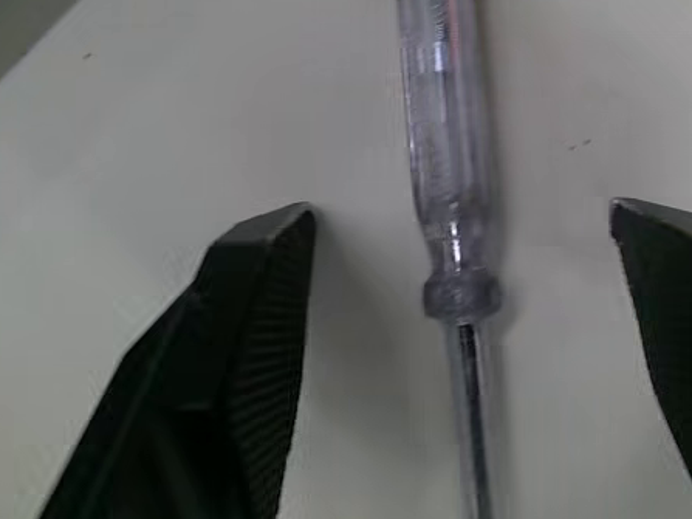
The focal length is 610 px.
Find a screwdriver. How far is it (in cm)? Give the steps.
Position in the image: (449, 149)
Edges: (422, 228), (491, 222)
Apparent size = √((491 - 422)² + (228 - 222)²) = 69 px
Physical size ≈ 1.2 cm
Distance = focal length × physical size / apparent size = 610 × 1.2 / 69 = 10.6 cm
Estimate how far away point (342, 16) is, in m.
0.109
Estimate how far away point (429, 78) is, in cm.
10.0
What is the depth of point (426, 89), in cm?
10.0
